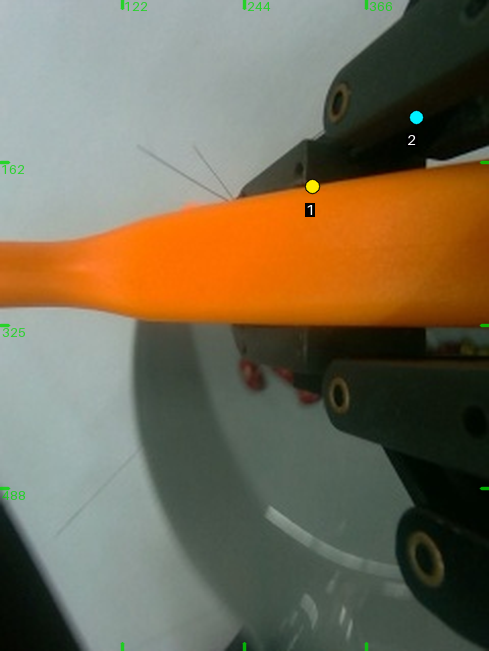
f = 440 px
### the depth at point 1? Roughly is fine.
~76 millimetres

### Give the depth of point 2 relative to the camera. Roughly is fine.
~60 millimetres

